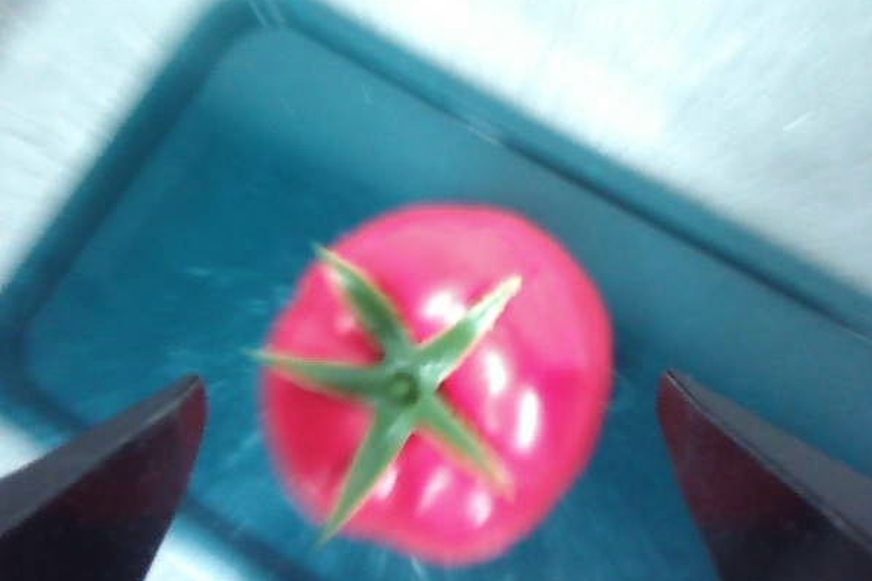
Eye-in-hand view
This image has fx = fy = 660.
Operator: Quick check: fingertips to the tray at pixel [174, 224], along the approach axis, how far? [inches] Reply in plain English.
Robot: 3.3 inches ahead.
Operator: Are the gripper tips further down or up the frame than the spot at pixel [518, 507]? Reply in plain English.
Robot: The gripper tips are further up in the frame.
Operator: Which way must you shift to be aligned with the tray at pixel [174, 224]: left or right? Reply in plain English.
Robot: Left, no doubt.
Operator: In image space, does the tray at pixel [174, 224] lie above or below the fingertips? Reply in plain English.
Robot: In the shot, the tray at pixel [174, 224] is above the fingertips.
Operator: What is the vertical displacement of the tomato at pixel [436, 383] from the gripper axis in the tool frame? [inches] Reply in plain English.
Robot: Should be 0.1 inches up.
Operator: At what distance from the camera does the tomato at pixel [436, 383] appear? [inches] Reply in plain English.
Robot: Around 4.8 inches.
